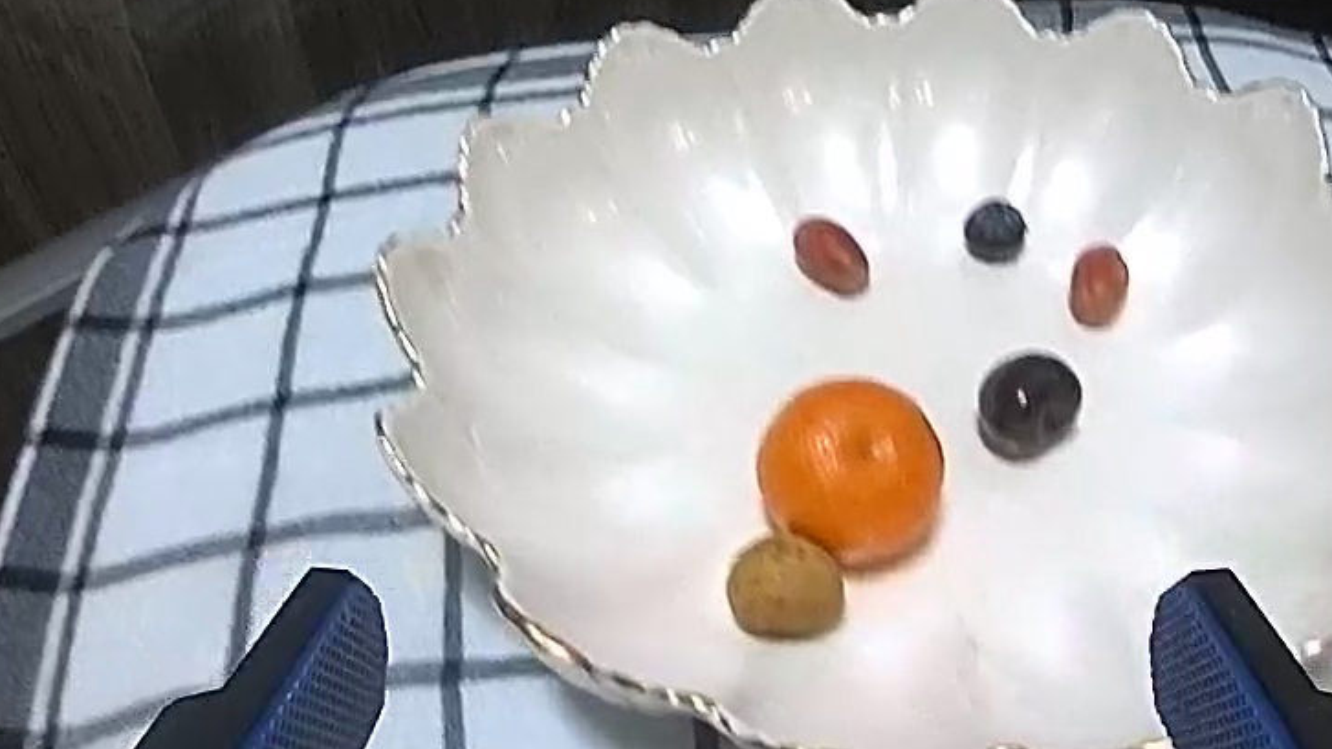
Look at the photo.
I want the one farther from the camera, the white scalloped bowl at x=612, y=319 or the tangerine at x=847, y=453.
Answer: The white scalloped bowl.
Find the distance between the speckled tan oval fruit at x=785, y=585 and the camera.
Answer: 25.7 centimetres.
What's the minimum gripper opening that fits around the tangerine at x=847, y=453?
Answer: 4.7 centimetres.
